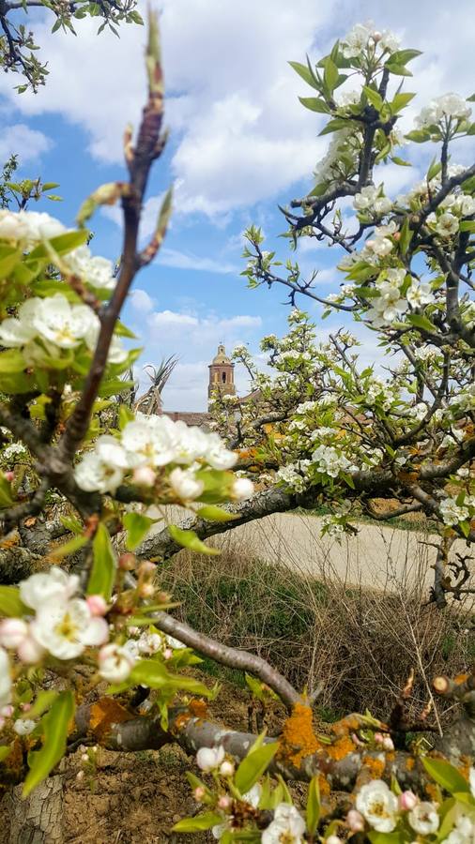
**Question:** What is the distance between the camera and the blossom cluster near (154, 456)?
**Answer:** 29.8cm

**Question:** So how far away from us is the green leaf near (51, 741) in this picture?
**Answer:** 28.0cm

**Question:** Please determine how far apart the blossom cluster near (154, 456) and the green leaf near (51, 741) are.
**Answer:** 13.6cm

